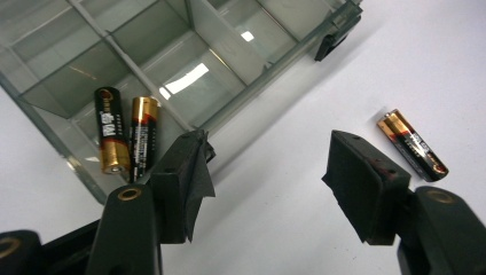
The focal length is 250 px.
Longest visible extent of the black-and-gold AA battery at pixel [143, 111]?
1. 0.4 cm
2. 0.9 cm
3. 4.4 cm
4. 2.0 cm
3. 4.4 cm
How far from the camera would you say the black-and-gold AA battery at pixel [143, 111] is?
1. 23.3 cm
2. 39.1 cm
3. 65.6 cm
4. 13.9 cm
4. 13.9 cm
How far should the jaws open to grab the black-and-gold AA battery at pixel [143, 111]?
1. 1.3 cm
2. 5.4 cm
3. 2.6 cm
1. 1.3 cm
